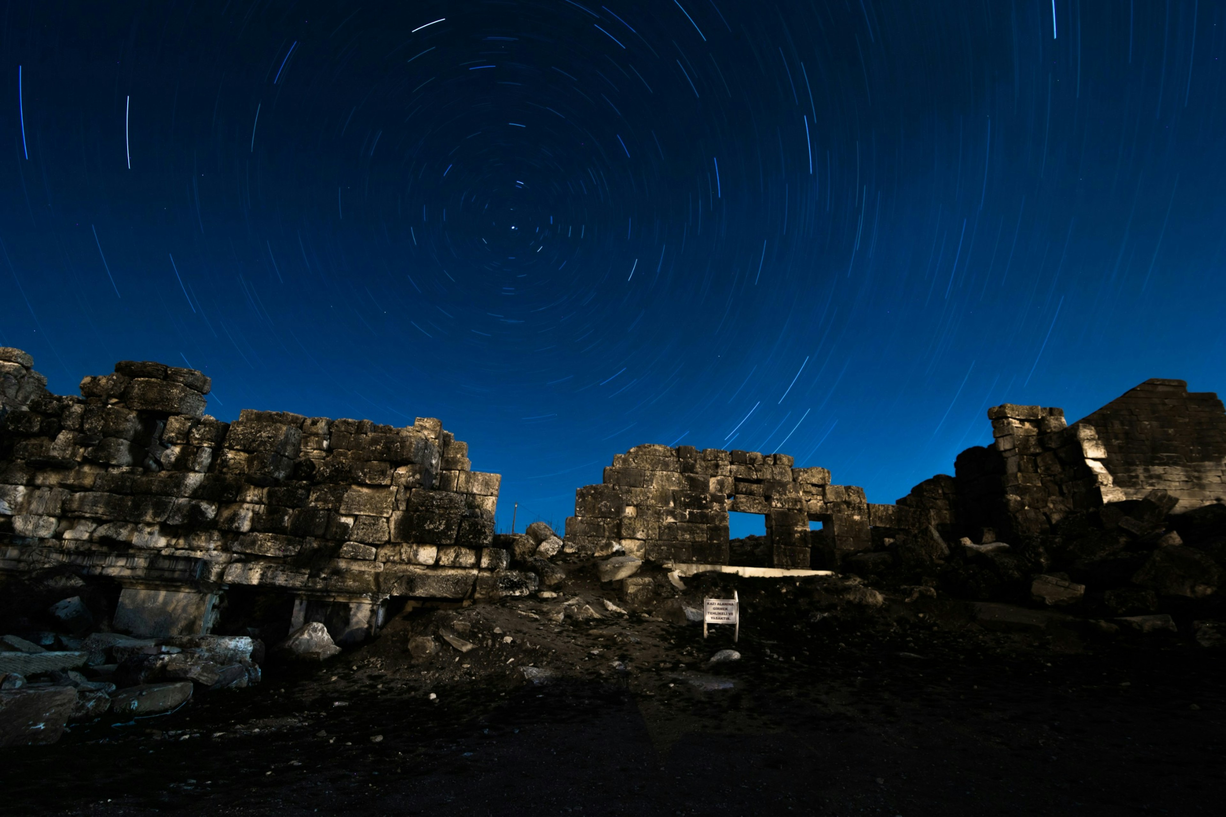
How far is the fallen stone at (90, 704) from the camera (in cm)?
482.0
